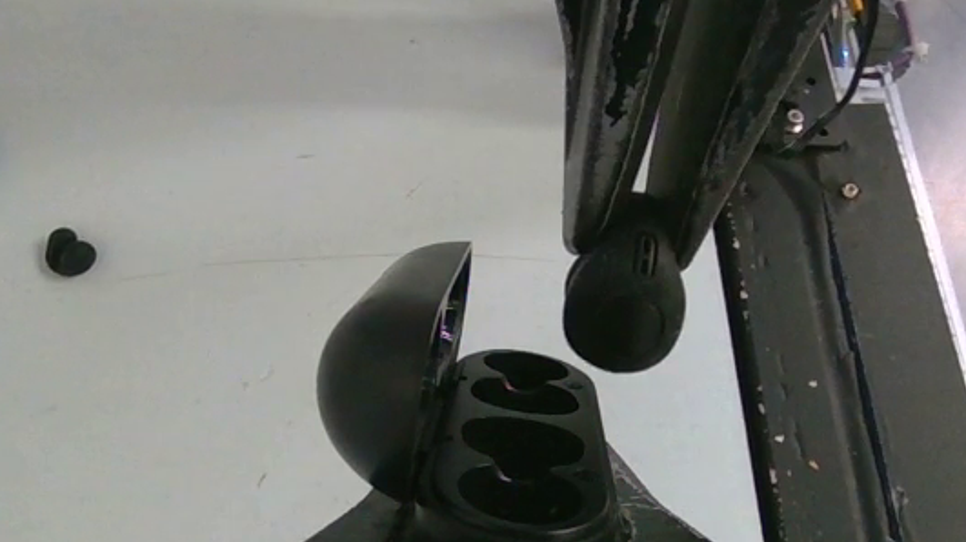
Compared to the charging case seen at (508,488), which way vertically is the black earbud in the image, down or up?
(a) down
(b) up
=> b
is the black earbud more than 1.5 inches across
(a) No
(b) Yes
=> a
